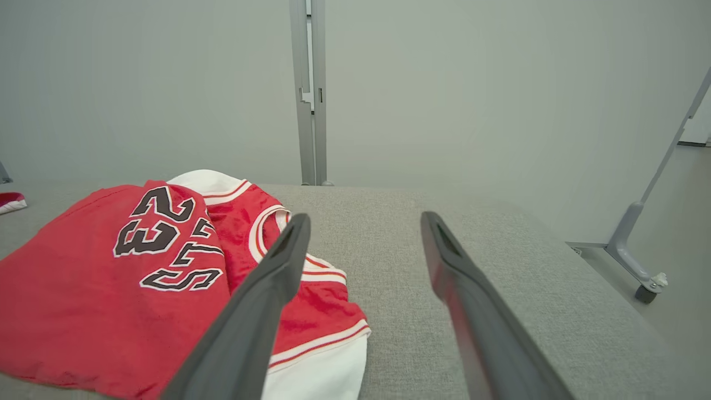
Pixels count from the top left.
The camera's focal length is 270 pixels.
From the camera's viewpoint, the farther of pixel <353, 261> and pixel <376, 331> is pixel <353, 261>.
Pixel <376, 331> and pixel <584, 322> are 8.2 inches apart.
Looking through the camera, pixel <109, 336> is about 8.7 inches away.
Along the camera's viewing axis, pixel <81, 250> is 11.8 inches out.
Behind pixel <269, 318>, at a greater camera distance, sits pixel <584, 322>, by 7.5 inches.
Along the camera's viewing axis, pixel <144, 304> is 9.0 inches out.
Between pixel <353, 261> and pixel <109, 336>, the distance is 9.1 inches.
